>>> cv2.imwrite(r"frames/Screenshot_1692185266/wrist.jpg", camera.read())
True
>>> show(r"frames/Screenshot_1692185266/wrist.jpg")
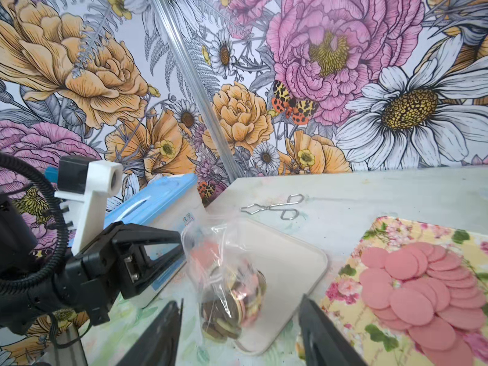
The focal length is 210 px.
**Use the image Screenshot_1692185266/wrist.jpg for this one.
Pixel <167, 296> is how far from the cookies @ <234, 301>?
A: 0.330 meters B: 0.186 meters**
A

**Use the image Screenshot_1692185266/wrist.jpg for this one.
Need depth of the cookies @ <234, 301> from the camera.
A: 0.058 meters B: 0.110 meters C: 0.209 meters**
C

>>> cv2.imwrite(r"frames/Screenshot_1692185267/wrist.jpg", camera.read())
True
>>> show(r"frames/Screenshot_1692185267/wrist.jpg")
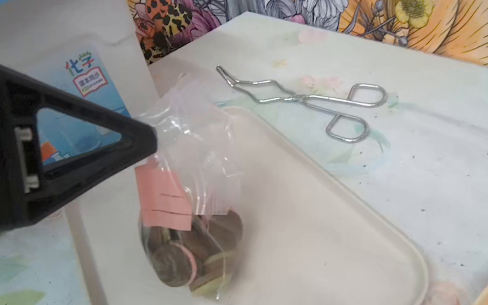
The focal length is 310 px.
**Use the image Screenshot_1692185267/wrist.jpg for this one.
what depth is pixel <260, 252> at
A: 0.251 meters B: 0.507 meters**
A

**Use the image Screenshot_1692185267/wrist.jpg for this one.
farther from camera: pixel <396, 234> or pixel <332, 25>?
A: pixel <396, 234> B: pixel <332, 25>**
B

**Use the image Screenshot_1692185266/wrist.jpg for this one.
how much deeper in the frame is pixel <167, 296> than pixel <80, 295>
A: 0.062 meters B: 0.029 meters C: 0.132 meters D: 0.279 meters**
D

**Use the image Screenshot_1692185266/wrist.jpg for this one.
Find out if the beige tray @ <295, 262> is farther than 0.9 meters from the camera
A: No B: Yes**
A

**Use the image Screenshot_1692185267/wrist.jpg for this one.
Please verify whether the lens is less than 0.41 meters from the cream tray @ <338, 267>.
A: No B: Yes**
B

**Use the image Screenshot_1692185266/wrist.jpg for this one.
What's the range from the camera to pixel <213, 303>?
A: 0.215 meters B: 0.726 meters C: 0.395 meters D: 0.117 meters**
A

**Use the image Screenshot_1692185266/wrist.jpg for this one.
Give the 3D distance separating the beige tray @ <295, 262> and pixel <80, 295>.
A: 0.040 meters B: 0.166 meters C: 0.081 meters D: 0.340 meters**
D

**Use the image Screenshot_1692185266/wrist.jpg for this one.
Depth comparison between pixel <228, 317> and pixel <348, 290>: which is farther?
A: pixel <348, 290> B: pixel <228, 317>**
A

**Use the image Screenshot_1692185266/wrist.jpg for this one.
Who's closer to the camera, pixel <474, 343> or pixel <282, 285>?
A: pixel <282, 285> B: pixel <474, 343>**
B

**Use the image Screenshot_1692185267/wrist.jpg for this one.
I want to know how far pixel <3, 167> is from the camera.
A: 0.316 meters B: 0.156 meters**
B

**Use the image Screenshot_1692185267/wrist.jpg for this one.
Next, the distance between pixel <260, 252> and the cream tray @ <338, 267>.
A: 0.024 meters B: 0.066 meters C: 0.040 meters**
B

